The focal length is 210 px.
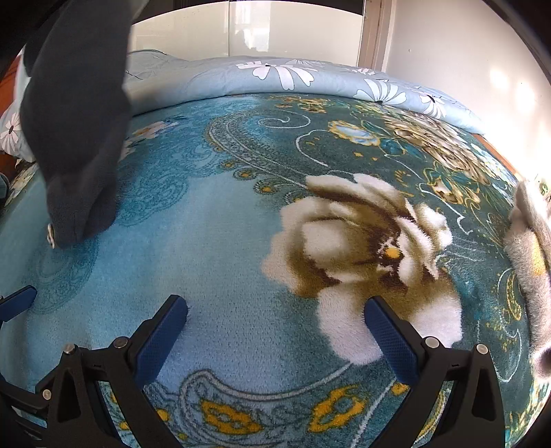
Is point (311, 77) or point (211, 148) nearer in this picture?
point (211, 148)

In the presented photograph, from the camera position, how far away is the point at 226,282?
0.116m

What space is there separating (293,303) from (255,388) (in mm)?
49

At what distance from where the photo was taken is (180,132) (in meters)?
0.256

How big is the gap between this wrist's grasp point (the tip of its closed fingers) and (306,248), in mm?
35

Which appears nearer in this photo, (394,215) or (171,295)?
(171,295)

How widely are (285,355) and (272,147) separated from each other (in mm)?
198

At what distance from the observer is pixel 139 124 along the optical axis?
312 millimetres

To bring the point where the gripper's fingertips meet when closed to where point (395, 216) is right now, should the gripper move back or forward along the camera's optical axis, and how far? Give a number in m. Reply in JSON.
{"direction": "forward", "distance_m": 0.021}

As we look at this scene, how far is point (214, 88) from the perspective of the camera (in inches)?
13.76

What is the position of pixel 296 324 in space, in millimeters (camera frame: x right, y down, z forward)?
(11, 45, 101)

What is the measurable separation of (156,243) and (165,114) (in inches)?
13.46

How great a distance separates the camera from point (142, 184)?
0.178 meters

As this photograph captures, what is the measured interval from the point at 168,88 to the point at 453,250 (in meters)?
0.546

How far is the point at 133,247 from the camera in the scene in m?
0.129

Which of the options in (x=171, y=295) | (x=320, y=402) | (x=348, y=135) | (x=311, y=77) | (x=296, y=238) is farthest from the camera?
(x=311, y=77)

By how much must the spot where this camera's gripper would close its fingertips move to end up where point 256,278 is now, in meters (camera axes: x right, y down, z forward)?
(-0.012, -0.013, -0.012)

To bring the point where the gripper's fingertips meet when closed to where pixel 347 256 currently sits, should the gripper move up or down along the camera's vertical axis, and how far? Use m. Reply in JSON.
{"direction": "up", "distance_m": 0.024}

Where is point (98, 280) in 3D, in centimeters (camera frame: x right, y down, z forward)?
(-12.7, 3.2, 11.0)

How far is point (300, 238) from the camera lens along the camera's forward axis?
13.5cm

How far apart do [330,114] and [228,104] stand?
0.603 ft

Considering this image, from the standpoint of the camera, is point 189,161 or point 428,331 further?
point 189,161

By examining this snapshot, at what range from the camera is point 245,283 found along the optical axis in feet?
0.379

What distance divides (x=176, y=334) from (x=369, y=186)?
18.4 cm

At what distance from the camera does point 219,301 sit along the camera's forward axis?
0.108 m

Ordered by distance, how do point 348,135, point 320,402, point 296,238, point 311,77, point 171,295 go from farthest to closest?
point 311,77, point 348,135, point 296,238, point 171,295, point 320,402

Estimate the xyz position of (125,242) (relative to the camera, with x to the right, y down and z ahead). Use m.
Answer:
(-0.114, 0.005, 0.132)
